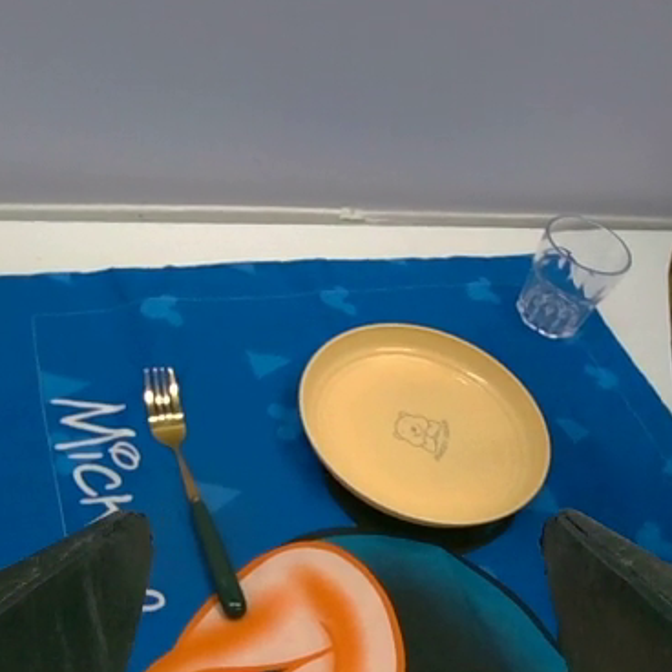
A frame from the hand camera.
Operator: How much space is there between your fingertips and the round yellow plate at (419, 420) in millimeters? Write numbers in words.
Robot: four hundred twenty-two millimetres
Operator: Find the distance between the blue cloth at (63, 342) and the camera. (in millimeters) Write numbers in words.
Robot: five hundred twenty-seven millimetres
Operator: Is the fork at (163, 406) beyond where the jaws end up after a 100 millimetres advance along their pointing direction?
Robot: yes
Operator: Would you say the fork at (163, 406) is left or right of the gripper?
Robot: left
Operator: Based on this wrist cam shot, is the blue cloth at (63, 342) left of where the TCP is now?
Robot: yes
